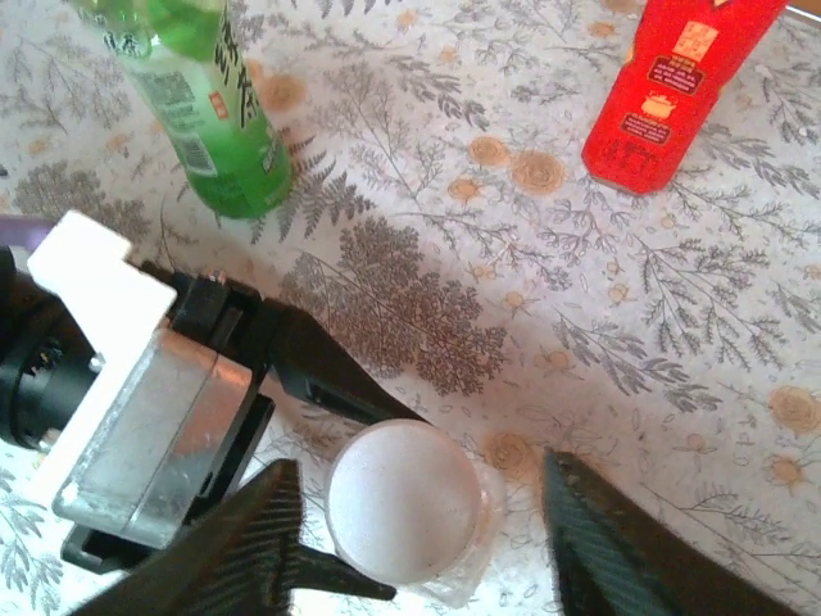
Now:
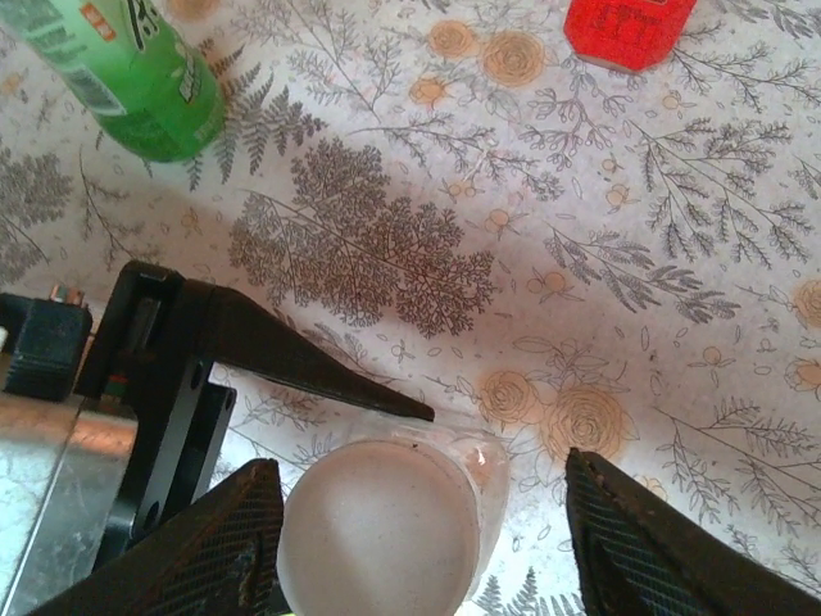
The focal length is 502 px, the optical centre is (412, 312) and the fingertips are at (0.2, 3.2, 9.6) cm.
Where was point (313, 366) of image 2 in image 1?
[357, 381]
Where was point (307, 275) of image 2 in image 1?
[341, 327]
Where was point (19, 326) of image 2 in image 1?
[185, 292]
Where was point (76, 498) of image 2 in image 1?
[210, 408]
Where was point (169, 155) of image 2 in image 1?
[240, 213]
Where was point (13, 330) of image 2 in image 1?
[181, 294]
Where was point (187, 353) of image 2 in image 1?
[259, 353]
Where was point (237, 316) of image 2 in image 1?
[304, 330]
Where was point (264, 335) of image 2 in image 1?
[324, 349]
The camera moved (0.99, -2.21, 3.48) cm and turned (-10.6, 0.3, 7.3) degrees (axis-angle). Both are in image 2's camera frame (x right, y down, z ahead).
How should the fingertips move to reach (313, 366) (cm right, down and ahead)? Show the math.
Match in image 1: (357, 381)
Lens distortion: small
Without the rotation = (357, 381) rotated by (10.6, -0.3, -7.3) degrees = (358, 294)
Disparity in y = 294 - 366 = -72 px
Pixels from centre = 294 - 312 = -18 px
Depth = (focal length × move down - pixels from centre × move ahead) / disparity = (502 × (-2.21) - (-18) × 3.48) / (-72) = (-1109.42 - (-62.64)) / (-72) = -1046.78 / (-72) = 14.5 cm
Right of the camera = (x - centre x) × depth / focal length = (313 - 412) × 14.5 / 502 = -2.9 cm
Down from the camera = (y - centre y) × depth / focal length = (366 - 312) × 14.5 / 502 = 1.6 cm
From the fingertips = (right, down, depth) - fingertips = (-2.9, 1.6, 14.5) - (0.2, 3.2, 9.6) = (-3.1, -1.6, 4.9) cm
If I closed now, would that point be between the fingertips? no
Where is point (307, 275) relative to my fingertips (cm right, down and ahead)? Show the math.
Match in image 1: (341, 327)
Lens distortion: small
Without the rotation = (341, 327) rotated by (10.6, -0.3, -7.3) degrees = (334, 243)
Disparity in y = 243 - 275 = -32 px
Pixels from centre = 243 - 312 = -69 px
Depth = (focal length × move down - pixels from centre × move ahead) / disparity = (502 × (-2.21) - (-69) × 3.48) / (-32) = (-1109.42 - (-240.12)) / (-32) = -869.3 / (-32) = 27.2 cm
Right of the camera = (x - centre x) × depth / focal length = (307 - 412) × 27.2 / 502 = -5.7 cm
Down from the camera = (y - centre y) × depth / focal length = (275 - 312) × 27.2 / 502 = -2.0 cm
From the fingertips = (right, down, depth) - fingertips = (-5.7, -2.0, 27.2) - (0.2, 3.2, 9.6) = (-5.9, -5.2, 17.6) cm
If I closed now, would that point be between the fingertips? no
